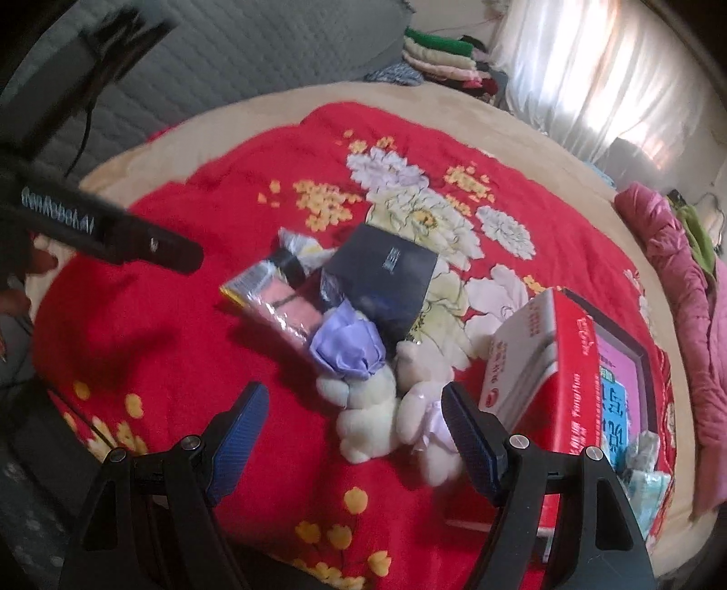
How far does the camera sit from the spot at (180, 197), in centimeters?
Answer: about 28.4 cm
Find out if the spot at (445, 341) is farther than 40 cm from the camera
Answer: no
For the log: distance between the spot at (180, 197) and the spot at (436, 284), in centimeters?
Answer: about 32.9 cm
If I'm looking through this camera, how far away is the spot at (150, 395), in centimeters?
Answer: about 15.9 cm
Camera-wise, the spot at (436, 284) or the spot at (249, 518), which is closer?
Answer: the spot at (249, 518)
Tell me how far into the scene the spot at (510, 413) sits, measured from the camera. I need it in centimeters.
Answer: about 15.6 cm
What distance separates the spot at (492, 299) from the spot at (249, 518), in centimeters?
Answer: about 29.6 cm
